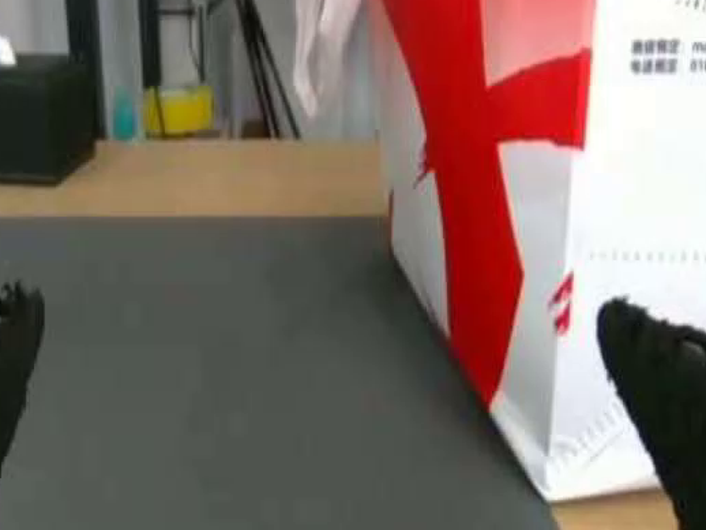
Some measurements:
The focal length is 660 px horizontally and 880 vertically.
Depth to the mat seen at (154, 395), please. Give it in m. 0.396 metres
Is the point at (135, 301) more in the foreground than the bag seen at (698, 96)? No
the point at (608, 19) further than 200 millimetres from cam Yes
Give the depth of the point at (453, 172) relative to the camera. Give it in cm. 35.0 centimetres
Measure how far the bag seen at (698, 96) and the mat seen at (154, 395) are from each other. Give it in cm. 30.5 centimetres
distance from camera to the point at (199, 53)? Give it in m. 1.944 metres
